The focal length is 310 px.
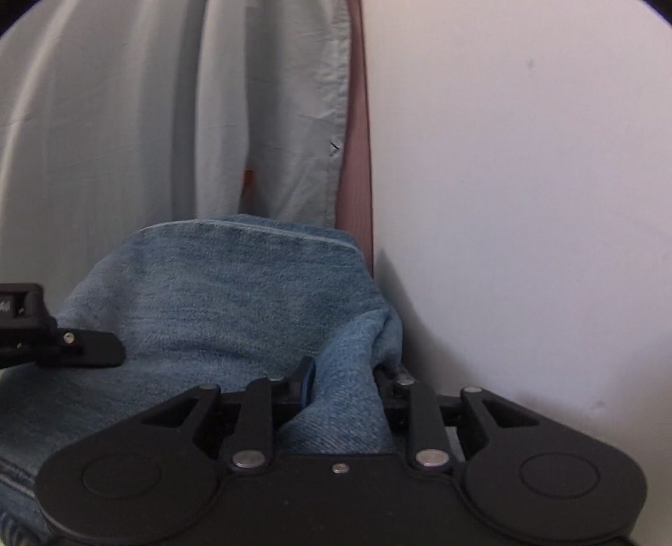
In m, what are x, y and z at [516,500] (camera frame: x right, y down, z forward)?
(0.031, 0.037, 0.039)

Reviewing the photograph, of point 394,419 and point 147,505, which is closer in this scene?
point 147,505

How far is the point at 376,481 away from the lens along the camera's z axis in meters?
0.049

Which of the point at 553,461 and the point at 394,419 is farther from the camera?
the point at 394,419

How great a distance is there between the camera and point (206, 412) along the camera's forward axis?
7.1 cm

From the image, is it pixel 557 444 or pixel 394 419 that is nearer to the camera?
pixel 557 444

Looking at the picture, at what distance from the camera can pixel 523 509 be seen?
0.037m

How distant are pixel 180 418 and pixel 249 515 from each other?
0.045m

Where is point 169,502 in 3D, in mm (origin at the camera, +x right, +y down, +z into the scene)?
(-30, 36, 38)

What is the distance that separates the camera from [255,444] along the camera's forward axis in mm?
59

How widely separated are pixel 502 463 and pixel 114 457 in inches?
3.15

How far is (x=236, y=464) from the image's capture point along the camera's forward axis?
52 mm

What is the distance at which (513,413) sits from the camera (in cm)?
7.2

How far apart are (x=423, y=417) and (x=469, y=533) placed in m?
0.038

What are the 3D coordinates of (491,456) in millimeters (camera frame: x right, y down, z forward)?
(30, 34, 52)

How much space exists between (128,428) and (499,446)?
8.4 cm

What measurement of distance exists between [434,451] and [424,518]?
0.018 meters

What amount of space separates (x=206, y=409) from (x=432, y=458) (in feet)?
0.188

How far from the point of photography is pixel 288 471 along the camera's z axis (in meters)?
0.051

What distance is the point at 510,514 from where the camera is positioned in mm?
36

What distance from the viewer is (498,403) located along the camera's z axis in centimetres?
7.7
